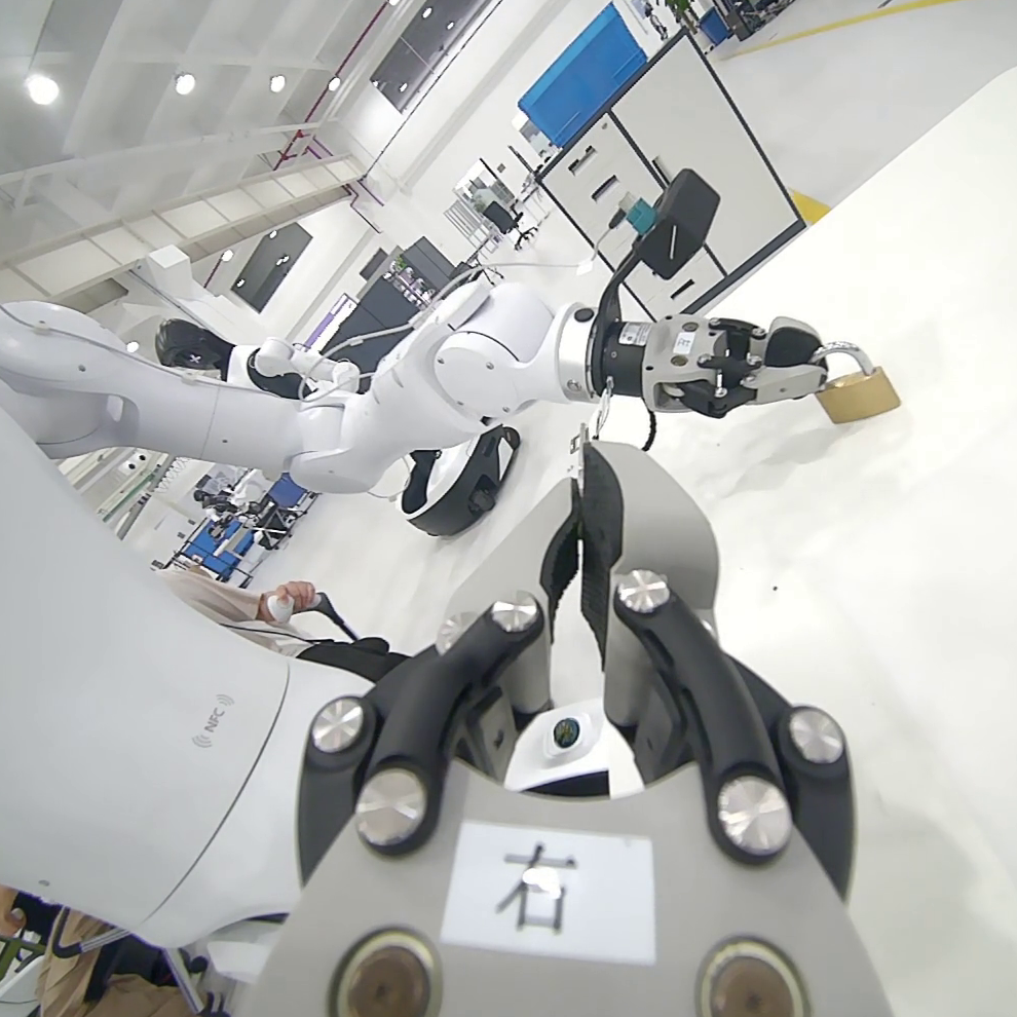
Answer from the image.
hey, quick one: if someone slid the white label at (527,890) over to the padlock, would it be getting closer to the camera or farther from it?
farther
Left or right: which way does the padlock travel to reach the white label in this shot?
left
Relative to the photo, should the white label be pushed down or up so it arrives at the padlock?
up
